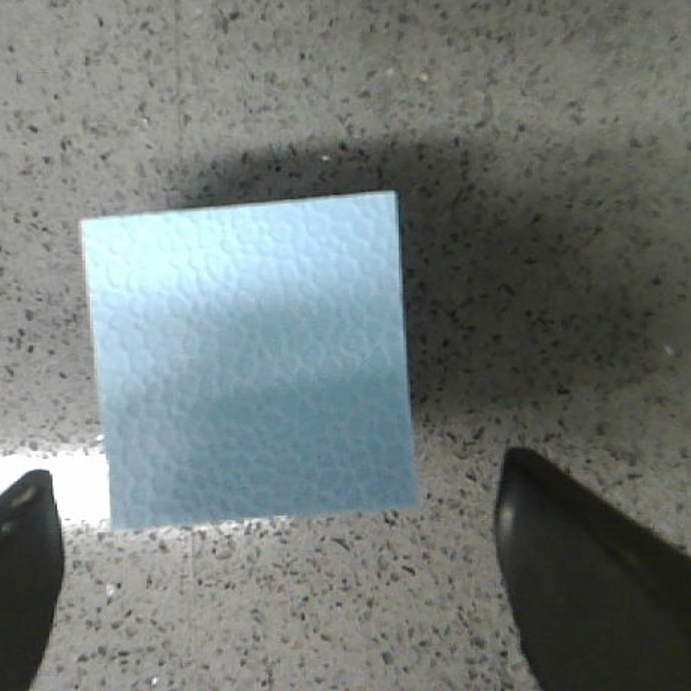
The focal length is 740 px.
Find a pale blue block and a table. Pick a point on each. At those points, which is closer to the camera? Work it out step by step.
Pale blue block: pixel (251, 361), depth ≈ 14.2 cm
Table: pixel (577, 107), depth ≈ 19.4 cm
Comparison: 14.2 < 19.4
Closer: pale blue block
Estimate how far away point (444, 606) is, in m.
0.202
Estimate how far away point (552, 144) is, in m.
0.195
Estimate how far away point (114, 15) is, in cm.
19.9
